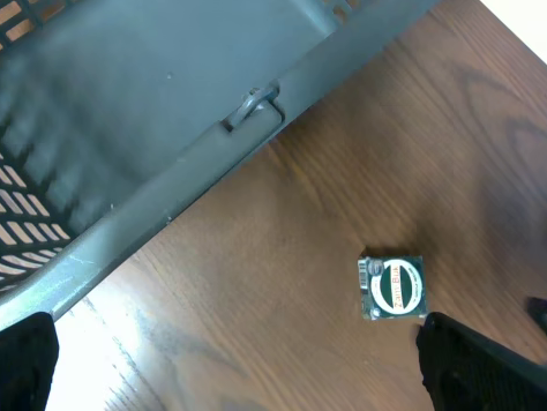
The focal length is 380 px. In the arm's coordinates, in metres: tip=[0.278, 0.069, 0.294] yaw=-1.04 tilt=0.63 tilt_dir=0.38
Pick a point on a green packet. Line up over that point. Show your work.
Green packet: pixel (391, 276)
Spot straight below the gripper: (199, 284)
Error right in the picture ~ 0.196 m
Error up in the picture ~ 0.010 m
Picture right, in the arm's axes = (cos(yaw), sin(yaw)) = (cos(-1.04), sin(-1.04)) = (0.506, -0.862)
Picture up, in the arm's axes = (-sin(yaw), cos(yaw)) = (0.862, 0.506)
Move = error right * picture right + error up * picture up = 0.196 * (0.506, -0.862) + 0.010 * (0.862, 0.506) = (0.108, -0.164) m
Target = tip + move = (0.278, 0.069) + (0.108, -0.164) = (0.386, -0.095) m
Length of the move = sqrt(0.108**2 + (-0.164)**2) = 0.196 m
Lined up to begin with (within 0.02 m)? 0.196 >= 0.02, so no
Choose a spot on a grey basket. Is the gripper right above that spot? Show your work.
Grey basket: pixel (66, 110)
Spot straight below the gripper: (199, 284)
Error right in the picture ~ -0.147 m
Error up in the picture ~ 0.179 m
Picture right, in the arm's axes = (cos(yaw), sin(yaw)) = (cos(-1.04), sin(-1.04)) = (0.506, -0.862)
Picture up, in the arm's axes = (-sin(yaw), cos(yaw)) = (0.862, 0.506)
Move = error right * picture right + error up * picture up = -0.147 * (0.506, -0.862) + 0.179 * (0.862, 0.506) = (0.080, 0.217) m
Target = tip + move = (0.278, 0.069) + (0.080, 0.217) = (0.358, 0.286) m
Length of the move = sqrt(0.080**2 + 0.217**2) = 0.231 m
Lined up (within 0.02 m)? 0.231 >= 0.02, so no
